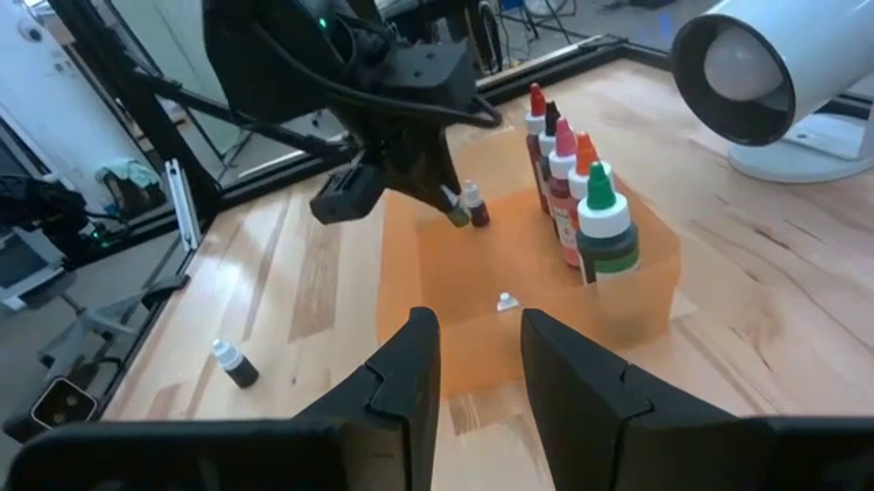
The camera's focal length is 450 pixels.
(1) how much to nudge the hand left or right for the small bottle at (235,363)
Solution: left by 17.4 centimetres
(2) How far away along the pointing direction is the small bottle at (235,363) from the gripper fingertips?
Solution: approx. 20.4 centimetres
